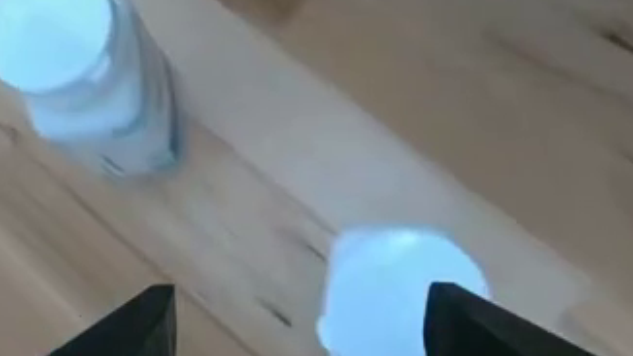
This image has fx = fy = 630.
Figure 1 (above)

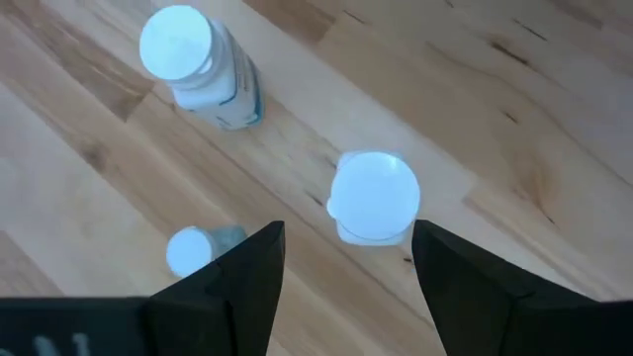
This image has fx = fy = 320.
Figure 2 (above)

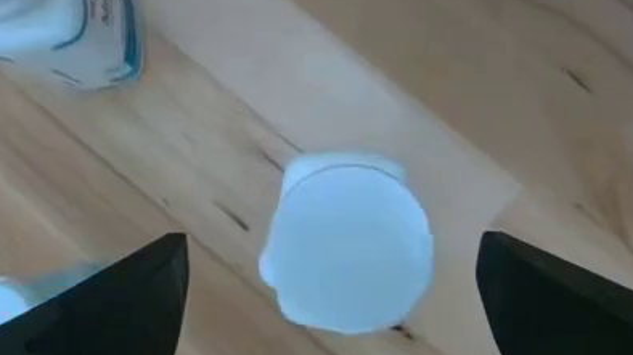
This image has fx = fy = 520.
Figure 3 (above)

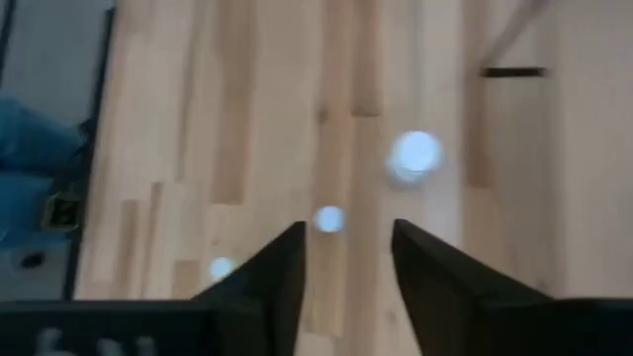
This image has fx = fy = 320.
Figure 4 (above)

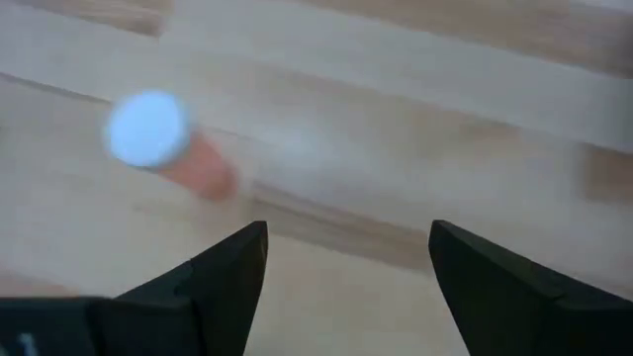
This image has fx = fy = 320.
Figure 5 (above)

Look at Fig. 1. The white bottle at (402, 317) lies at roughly 148 mm from the camera.
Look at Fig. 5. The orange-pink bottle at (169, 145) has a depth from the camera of 104 mm.
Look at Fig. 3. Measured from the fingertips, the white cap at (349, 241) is 12 mm away.
